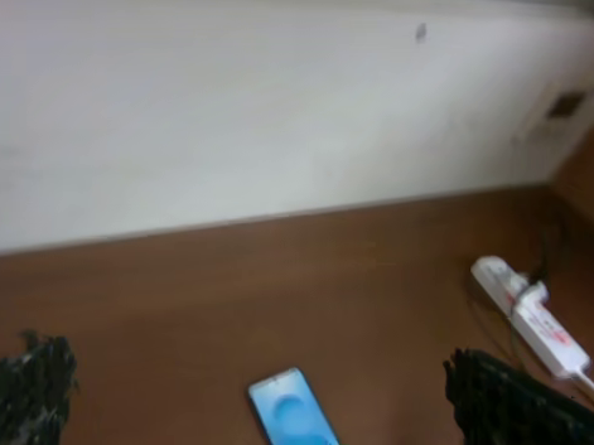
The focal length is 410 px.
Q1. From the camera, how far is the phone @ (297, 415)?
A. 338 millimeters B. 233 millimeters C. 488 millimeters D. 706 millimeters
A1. C.

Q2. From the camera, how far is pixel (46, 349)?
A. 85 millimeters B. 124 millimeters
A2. A.

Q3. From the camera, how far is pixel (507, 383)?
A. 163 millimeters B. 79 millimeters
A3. B.

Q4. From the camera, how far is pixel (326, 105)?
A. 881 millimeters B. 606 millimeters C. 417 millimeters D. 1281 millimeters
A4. B.

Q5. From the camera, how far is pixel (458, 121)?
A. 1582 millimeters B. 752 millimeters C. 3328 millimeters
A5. B.

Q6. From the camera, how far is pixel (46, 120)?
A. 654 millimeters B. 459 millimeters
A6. B.

